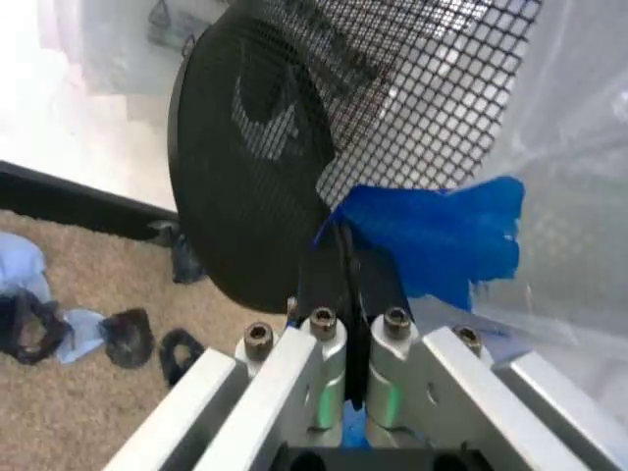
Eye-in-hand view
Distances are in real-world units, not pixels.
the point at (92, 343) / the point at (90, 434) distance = 2.8 inches
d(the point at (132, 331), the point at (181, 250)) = 4.2 inches
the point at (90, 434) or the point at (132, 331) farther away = the point at (132, 331)
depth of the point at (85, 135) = 13.8 inches
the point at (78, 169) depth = 14.5 inches
